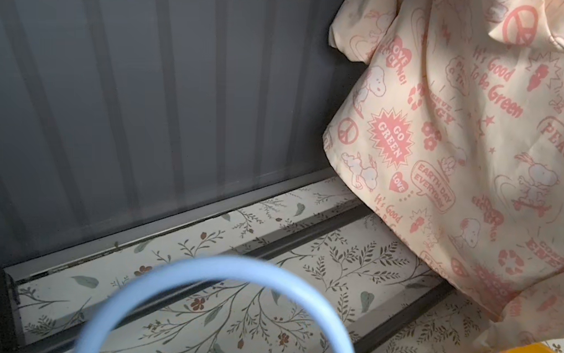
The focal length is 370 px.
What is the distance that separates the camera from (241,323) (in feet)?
1.462

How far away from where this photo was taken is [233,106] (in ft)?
1.645

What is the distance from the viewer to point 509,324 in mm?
347

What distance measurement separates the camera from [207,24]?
0.419 metres

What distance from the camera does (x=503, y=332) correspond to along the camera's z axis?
1.150 feet

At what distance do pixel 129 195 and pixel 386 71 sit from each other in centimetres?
35.1

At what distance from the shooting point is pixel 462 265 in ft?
1.437

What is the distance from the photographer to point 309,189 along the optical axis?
1.993 feet

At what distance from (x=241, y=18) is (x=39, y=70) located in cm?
18.9

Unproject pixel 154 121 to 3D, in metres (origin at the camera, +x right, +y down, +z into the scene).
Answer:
(-0.138, -0.057, 0.465)

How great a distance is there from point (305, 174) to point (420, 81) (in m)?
0.282

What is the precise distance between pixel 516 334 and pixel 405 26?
1.089 feet

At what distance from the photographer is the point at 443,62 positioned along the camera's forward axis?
40.3cm

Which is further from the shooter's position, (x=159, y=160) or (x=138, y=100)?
(x=159, y=160)

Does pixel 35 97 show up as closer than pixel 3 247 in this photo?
Yes

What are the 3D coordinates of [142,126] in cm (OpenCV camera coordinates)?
(-15.1, -5.2, 46.3)

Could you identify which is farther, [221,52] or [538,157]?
[221,52]

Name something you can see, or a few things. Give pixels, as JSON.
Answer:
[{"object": "blue hanger", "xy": [201, 276]}]
